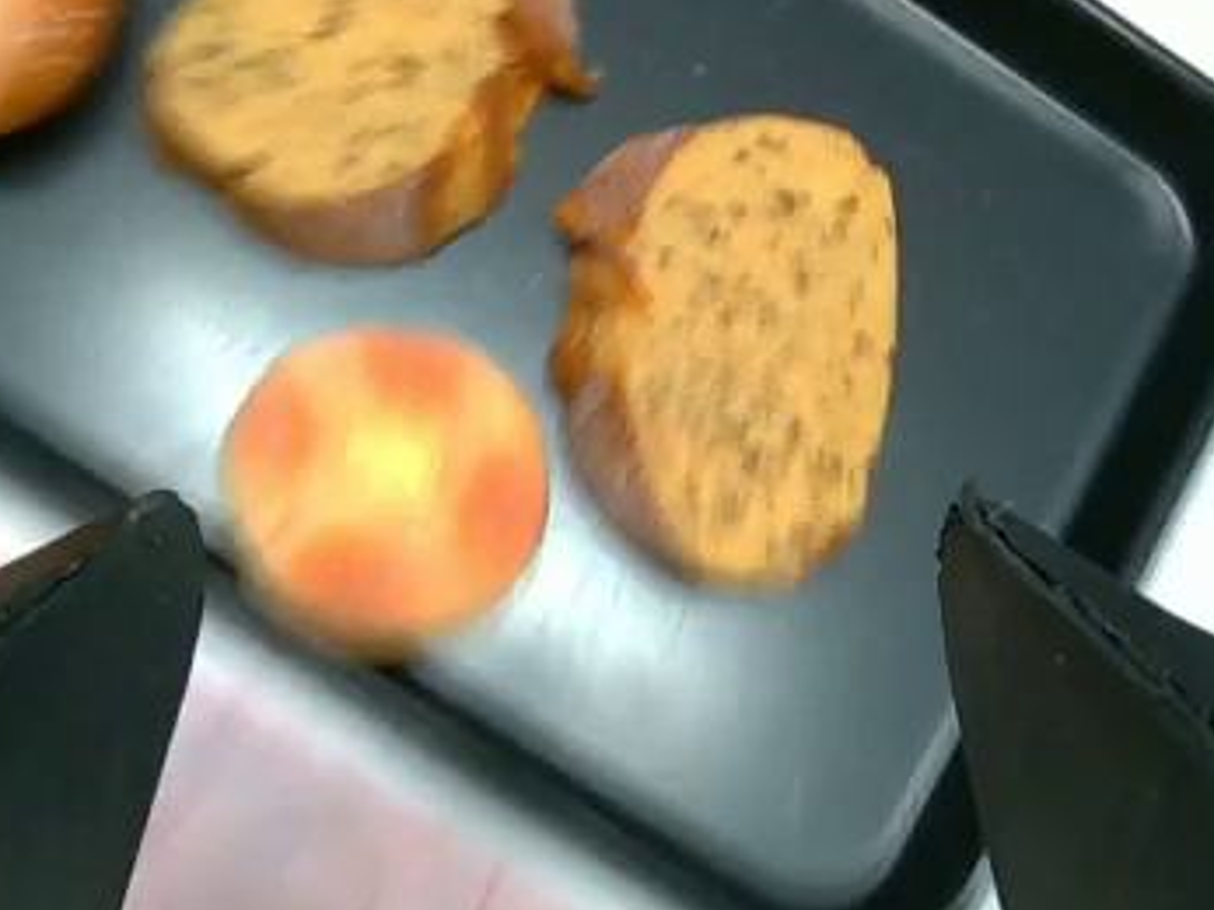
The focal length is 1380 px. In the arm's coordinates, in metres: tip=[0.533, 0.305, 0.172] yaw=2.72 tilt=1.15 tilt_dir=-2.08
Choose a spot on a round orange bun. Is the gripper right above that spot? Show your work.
Round orange bun: at (383, 453)
Spot straight below the gripper: (468, 617)
Gap right in the image ≈ -0.019 m
Gap up in the image ≈ 0.030 m
Image right, in the arm's axes = (cos(yaw), sin(yaw)) = (cos(2.72), sin(2.72)) = (-0.912, 0.409)
Image up, in the arm's axes = (-sin(yaw), cos(yaw)) = (-0.409, -0.912)
Move = gap right * image right + gap up * image up = -0.019 * (-0.912, 0.409) + 0.030 * (-0.409, -0.912) = (0.005, -0.035) m
Goal = tip + move = (0.533, 0.305) + (0.005, -0.035) = (0.538, 0.270) m
Distance to move = sqrt(0.005^2 + (-0.035)^2) = 0.035 m
Lined up (within 0.02 m)? 0.035 >= 0.02, so no
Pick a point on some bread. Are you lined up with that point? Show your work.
Bread: at (722, 355)
Spot straight below the gripper: (468, 617)
Gap right in the image ≈ 0.051 m
Gap up in the image ≈ 0.057 m
Image right, in the arm's axes = (cos(yaw), sin(yaw)) = (cos(2.72), sin(2.72)) = (-0.912, 0.409)
Image up, in the arm's axes = (-sin(yaw), cos(yaw)) = (-0.409, -0.912)
Move = gap right * image right + gap up * image up = 0.051 * (-0.912, 0.409) + 0.057 * (-0.409, -0.912) = (-0.070, -0.031) m
Goal = tip + move = (0.533, 0.305) + (-0.070, -0.031) = (0.463, 0.274) m
Distance to move = sqrt((-0.070)^2 + (-0.031)^2) = 0.077 m
Lined up (within 0.02 m)? 0.077 >= 0.02, so no
